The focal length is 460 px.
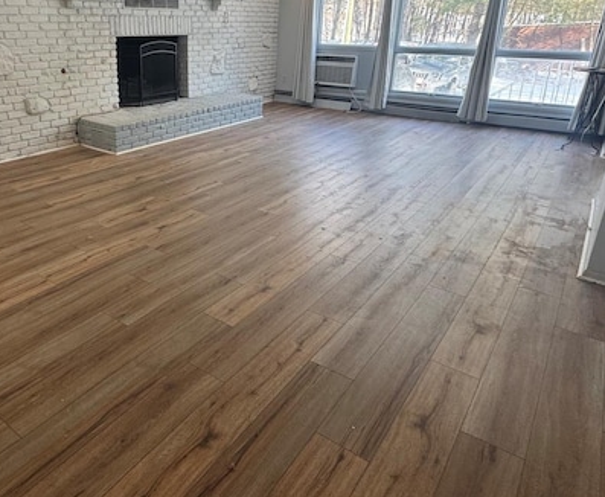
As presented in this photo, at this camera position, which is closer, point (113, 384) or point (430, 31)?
point (113, 384)

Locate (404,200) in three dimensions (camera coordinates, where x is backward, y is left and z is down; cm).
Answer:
(-362, -77, -39)

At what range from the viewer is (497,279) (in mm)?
2633

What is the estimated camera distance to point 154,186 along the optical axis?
11.8 ft

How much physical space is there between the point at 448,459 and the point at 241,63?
614cm

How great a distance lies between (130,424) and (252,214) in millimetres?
1874

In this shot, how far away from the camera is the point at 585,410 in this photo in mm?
1828

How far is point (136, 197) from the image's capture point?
3377 millimetres

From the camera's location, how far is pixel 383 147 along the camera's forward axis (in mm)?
5032

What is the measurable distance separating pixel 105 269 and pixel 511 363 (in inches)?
77.6

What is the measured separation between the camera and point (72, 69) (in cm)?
423

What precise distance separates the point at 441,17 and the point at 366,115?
1589mm

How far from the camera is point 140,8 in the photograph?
4.68 meters

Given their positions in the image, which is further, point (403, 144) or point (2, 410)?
point (403, 144)

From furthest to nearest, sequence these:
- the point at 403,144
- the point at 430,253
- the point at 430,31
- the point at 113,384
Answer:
the point at 430,31 > the point at 403,144 > the point at 430,253 > the point at 113,384

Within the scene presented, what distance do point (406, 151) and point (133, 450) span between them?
13.5ft

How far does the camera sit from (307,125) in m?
5.91

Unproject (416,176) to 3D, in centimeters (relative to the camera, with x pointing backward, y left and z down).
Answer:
(-419, -100, -67)

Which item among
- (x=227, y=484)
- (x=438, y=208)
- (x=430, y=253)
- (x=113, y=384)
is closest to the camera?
(x=227, y=484)

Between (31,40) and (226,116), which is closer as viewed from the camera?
(31,40)

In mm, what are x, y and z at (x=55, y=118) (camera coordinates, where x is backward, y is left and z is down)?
(-4263, 2483, -1310)

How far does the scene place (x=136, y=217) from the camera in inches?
120

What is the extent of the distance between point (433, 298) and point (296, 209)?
4.19 feet
